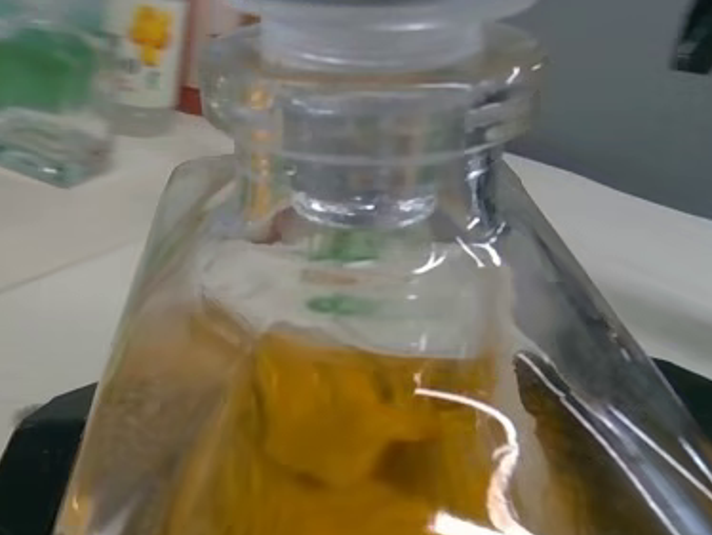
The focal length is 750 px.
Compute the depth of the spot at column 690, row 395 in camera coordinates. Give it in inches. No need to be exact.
3 inches.

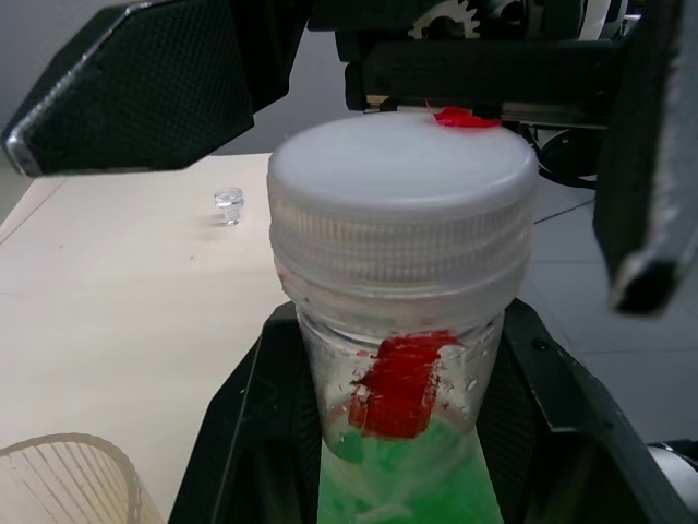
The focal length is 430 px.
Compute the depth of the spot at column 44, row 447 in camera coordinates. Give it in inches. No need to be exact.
5 inches.

